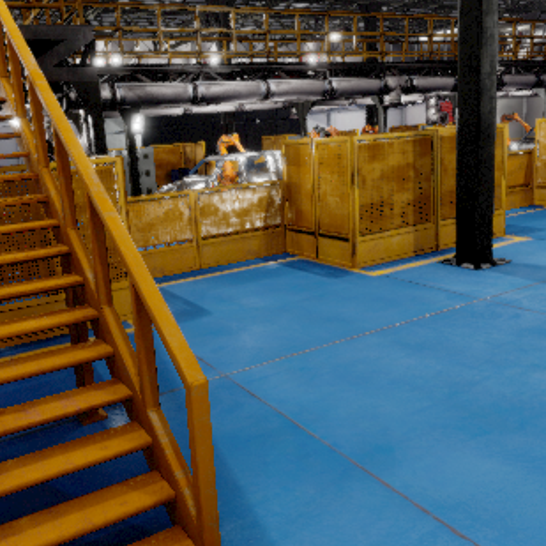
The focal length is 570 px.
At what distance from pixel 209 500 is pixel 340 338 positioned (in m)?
3.94

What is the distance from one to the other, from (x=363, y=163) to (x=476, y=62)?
7.36 feet

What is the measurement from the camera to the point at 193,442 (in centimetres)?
291

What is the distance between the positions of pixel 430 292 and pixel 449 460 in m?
4.37

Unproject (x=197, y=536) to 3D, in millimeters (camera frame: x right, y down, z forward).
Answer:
(-431, 1430, 3108)

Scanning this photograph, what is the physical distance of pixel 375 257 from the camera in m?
10.2

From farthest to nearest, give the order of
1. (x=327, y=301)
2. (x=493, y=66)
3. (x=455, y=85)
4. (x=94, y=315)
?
(x=455, y=85)
(x=493, y=66)
(x=327, y=301)
(x=94, y=315)

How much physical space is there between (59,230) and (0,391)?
2076mm

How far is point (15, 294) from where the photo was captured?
3.98 metres

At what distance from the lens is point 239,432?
4736mm

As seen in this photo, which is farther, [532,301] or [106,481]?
[532,301]

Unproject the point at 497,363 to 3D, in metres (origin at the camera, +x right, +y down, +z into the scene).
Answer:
(2.18, 0.88, 5.95)

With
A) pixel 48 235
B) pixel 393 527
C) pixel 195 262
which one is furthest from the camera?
pixel 195 262

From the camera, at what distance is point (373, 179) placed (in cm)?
992

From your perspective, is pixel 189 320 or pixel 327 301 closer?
pixel 189 320

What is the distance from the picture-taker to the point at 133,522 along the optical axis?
12.0 feet

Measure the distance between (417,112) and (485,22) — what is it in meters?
42.1

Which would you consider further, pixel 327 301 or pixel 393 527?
pixel 327 301

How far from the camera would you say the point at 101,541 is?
3480 mm

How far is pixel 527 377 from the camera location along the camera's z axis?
5.62 meters

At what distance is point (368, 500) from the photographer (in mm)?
3858

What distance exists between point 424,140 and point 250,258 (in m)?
3.86

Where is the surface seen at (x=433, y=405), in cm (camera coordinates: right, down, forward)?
(135, 113, 511)
